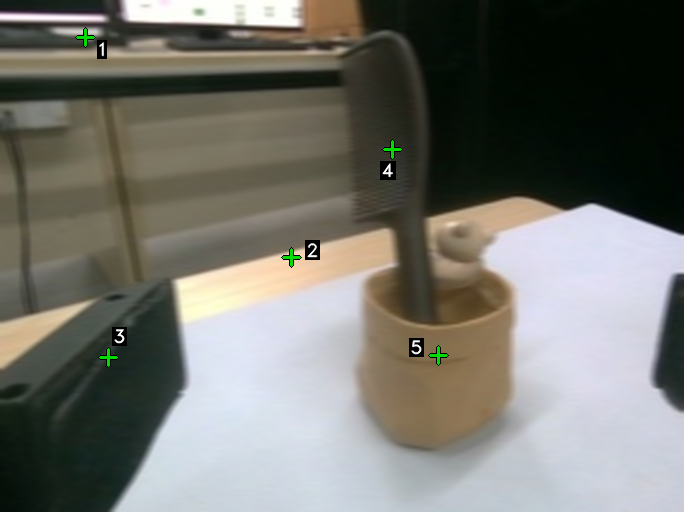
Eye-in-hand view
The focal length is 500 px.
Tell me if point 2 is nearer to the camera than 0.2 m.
No.
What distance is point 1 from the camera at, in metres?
1.382 m.
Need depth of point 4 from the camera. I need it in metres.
0.261 m.
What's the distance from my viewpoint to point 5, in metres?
0.220 m.
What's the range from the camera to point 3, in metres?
0.069 m.
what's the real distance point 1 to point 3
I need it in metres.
1.592 m.
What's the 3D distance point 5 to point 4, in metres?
0.110 m.
